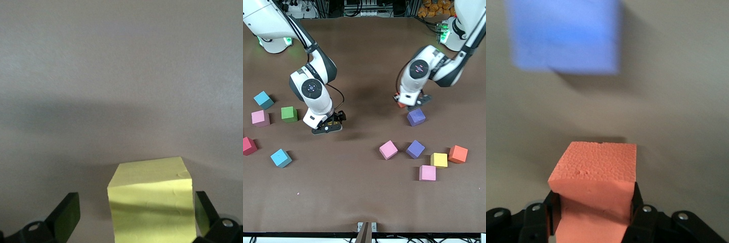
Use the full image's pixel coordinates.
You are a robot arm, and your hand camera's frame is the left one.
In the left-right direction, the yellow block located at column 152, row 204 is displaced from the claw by 1.2 centimetres right.
